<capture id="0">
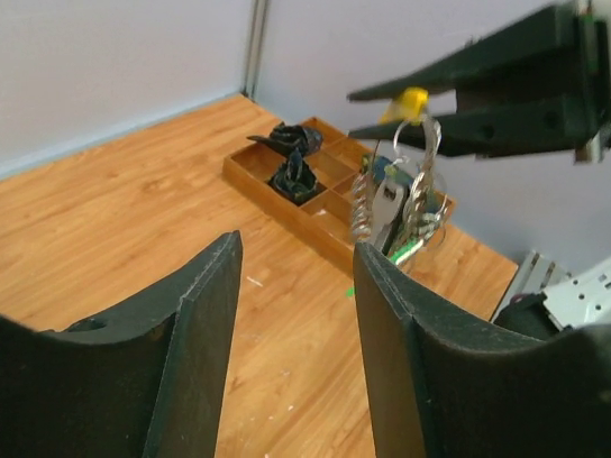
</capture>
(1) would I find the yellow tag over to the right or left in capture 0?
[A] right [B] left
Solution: [A]
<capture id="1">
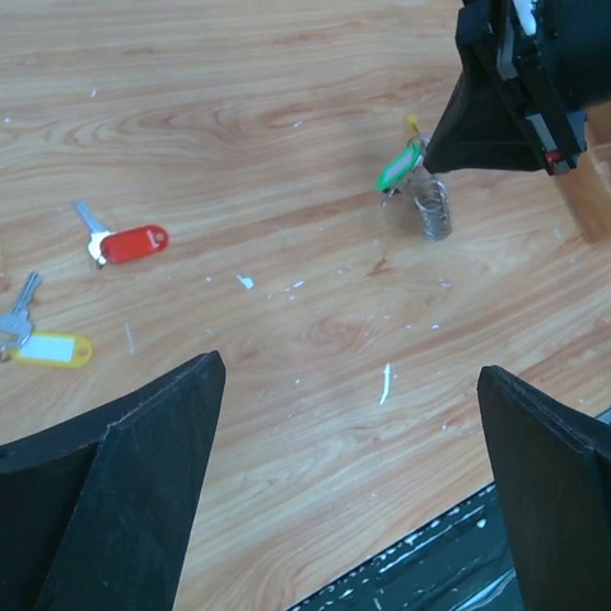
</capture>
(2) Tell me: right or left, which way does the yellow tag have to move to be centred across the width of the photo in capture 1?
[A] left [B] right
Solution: [B]
